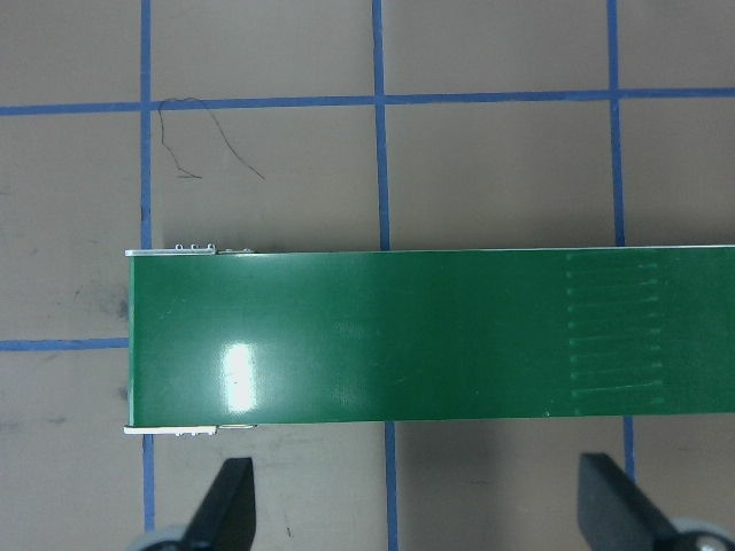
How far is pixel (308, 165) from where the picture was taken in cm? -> It's roughly 54.5 centimeters from the lens.
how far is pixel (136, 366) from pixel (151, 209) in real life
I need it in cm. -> 16.7 centimeters or so.
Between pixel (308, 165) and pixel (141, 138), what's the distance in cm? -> Roughly 17.3 centimeters in a straight line.
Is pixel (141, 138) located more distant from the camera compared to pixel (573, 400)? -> Yes.
